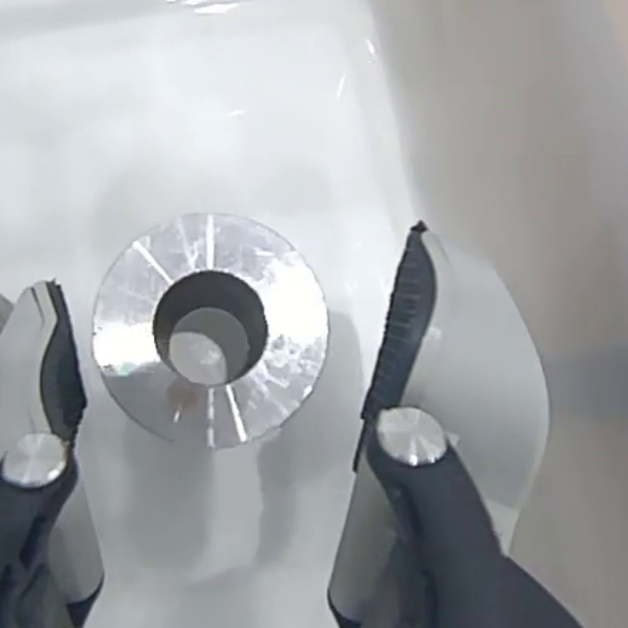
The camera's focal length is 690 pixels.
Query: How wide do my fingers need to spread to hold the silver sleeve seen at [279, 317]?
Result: Around 3.8 cm across.
